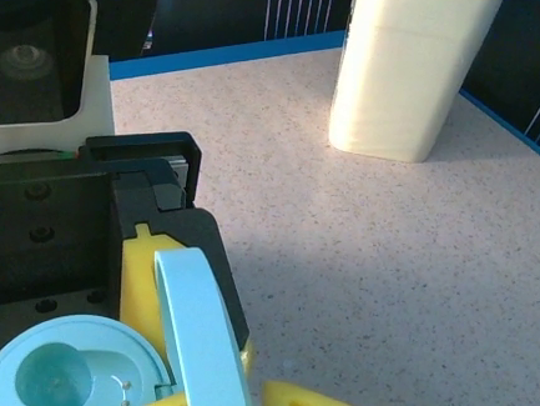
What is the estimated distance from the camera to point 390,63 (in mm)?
497

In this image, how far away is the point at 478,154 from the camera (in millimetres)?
609

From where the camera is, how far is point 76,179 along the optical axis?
127 millimetres

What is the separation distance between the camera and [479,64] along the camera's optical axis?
719mm

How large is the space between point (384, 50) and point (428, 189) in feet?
0.519

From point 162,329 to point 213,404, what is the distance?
46mm

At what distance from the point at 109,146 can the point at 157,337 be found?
6.1cm

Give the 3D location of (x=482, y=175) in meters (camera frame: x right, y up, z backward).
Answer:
(0.243, 0.031, -0.579)

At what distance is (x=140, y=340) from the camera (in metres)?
0.101

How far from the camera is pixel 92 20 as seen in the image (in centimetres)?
8.7

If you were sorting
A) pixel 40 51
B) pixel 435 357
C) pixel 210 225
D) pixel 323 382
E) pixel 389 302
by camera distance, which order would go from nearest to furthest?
pixel 40 51, pixel 210 225, pixel 323 382, pixel 435 357, pixel 389 302

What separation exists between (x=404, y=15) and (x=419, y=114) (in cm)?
11.0

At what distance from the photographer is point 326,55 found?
76.2cm

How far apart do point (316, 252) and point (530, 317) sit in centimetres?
19.3

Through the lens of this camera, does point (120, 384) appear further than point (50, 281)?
No

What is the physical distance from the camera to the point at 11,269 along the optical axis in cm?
13.4

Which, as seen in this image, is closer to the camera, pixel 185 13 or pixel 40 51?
pixel 40 51

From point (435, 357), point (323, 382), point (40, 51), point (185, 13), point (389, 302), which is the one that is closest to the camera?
point (40, 51)

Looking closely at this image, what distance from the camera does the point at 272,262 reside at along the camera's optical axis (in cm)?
44.6

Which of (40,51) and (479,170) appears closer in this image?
(40,51)

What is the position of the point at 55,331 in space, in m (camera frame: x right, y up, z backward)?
(-0.045, -0.027, -0.098)

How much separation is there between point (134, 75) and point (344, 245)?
0.391 metres

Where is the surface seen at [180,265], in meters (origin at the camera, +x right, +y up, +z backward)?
(-0.015, -0.011, -0.081)
